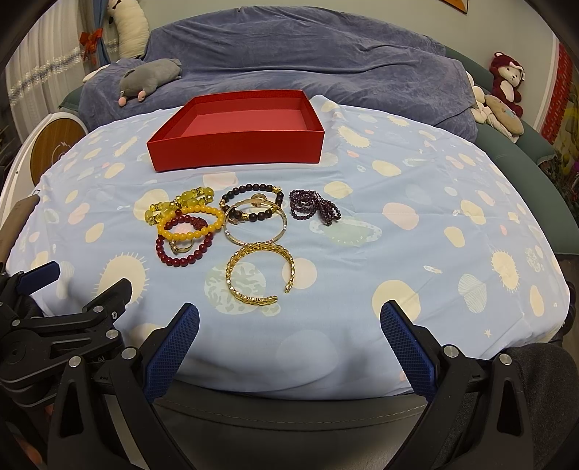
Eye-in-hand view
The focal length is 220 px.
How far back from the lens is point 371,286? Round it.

7 inches

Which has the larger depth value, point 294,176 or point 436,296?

point 294,176

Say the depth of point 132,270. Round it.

7 inches

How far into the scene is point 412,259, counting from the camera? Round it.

8 inches

